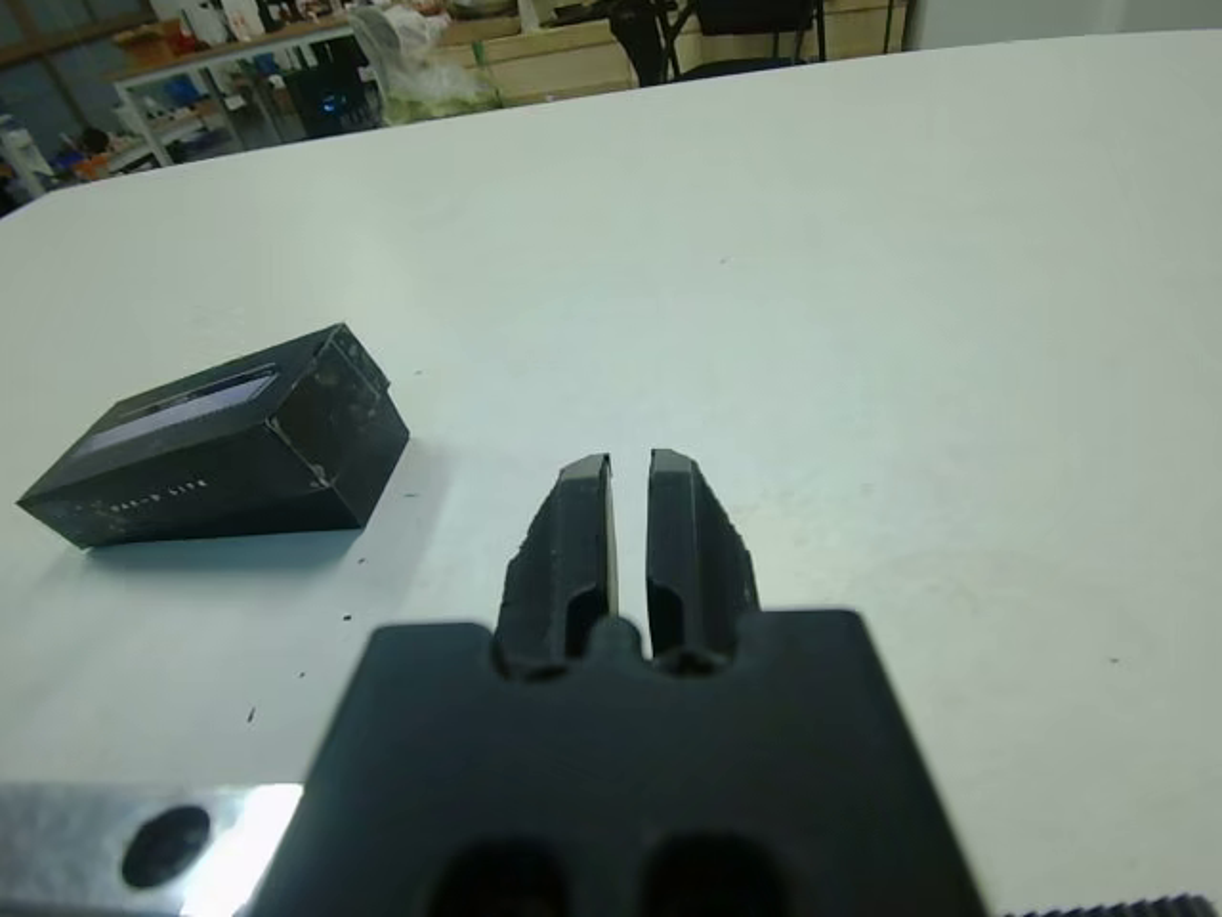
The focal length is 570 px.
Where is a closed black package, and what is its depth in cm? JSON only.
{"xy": [210, 449], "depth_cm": 16.1}
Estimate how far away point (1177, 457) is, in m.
0.159
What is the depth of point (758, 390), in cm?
20.7
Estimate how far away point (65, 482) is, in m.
0.179
